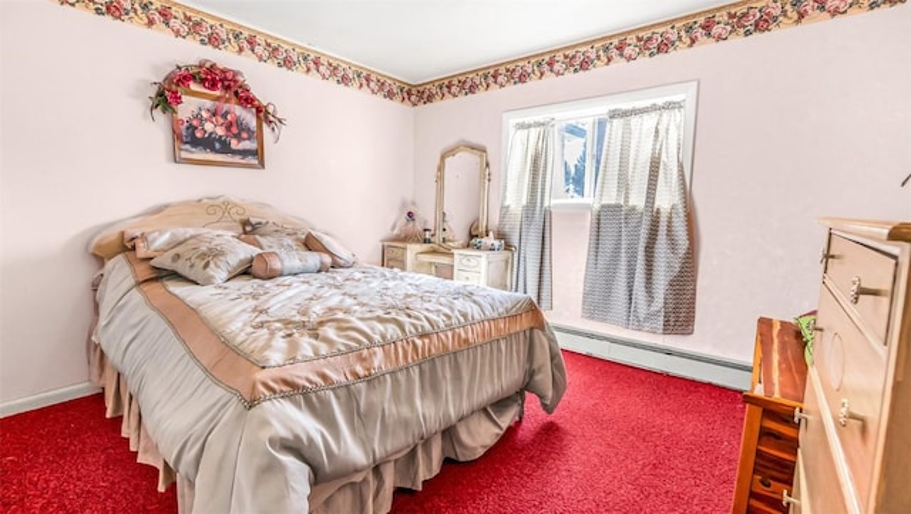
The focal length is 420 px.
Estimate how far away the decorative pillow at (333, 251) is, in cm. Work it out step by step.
Opposite edges: (306, 232), (352, 266)
Real span ≈ 40.4 cm
Span in the image = √((352 − 306)² + (266 − 232)²) = 57 px
Depth = focal length × real span / span in the image = 420 × 40.4 / 57 = 297.7 cm
